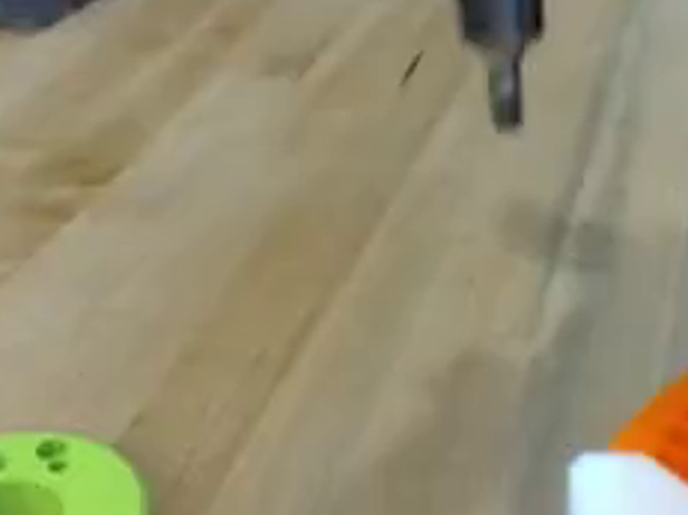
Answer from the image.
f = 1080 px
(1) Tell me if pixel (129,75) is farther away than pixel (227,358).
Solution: Yes.
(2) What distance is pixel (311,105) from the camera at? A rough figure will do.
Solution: 63 cm.
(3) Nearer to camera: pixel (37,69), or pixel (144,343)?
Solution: Pixel (144,343).
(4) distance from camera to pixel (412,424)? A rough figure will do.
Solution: 41 cm.
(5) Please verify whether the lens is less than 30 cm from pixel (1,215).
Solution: No.
